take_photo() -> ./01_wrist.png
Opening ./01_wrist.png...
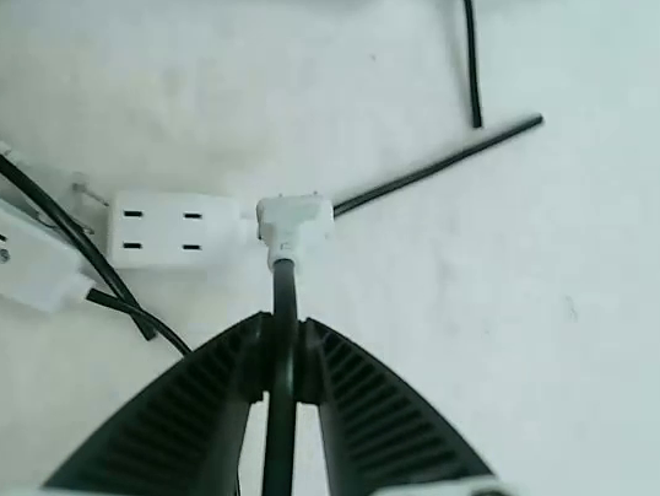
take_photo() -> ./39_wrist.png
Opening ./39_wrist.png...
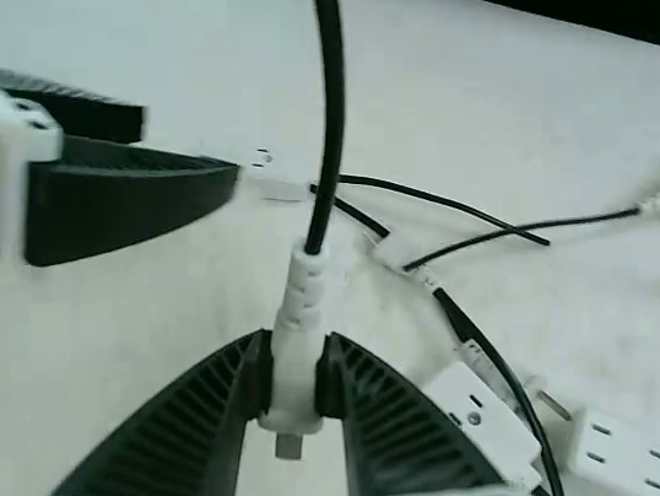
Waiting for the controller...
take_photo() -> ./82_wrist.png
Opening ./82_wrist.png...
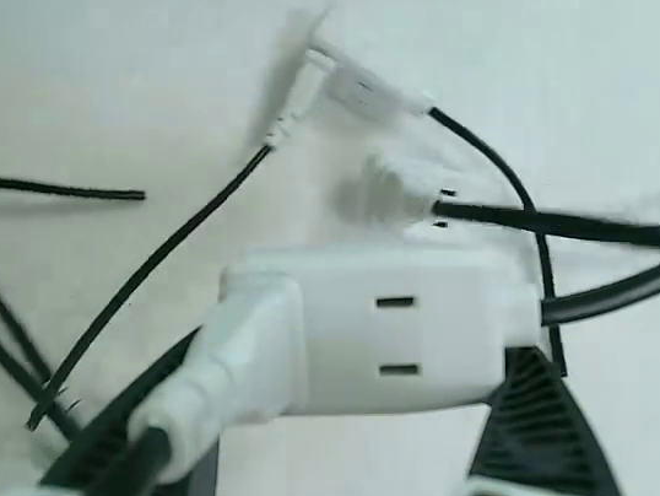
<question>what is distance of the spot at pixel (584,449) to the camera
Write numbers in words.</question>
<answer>ten centimetres</answer>
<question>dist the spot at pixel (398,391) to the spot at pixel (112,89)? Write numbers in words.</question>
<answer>eighteen centimetres</answer>
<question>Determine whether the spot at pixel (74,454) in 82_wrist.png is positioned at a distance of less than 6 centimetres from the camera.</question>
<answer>no</answer>
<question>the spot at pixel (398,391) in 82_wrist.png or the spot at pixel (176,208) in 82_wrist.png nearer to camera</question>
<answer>the spot at pixel (398,391) in 82_wrist.png</answer>
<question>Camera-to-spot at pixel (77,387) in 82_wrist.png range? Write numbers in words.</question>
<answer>twenty centimetres</answer>
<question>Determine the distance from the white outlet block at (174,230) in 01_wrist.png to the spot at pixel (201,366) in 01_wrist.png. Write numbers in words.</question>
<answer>eleven centimetres</answer>
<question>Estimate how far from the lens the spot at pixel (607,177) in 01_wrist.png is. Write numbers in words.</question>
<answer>twenty-five centimetres</answer>
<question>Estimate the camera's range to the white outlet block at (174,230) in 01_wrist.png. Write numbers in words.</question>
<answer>twenty-one centimetres</answer>
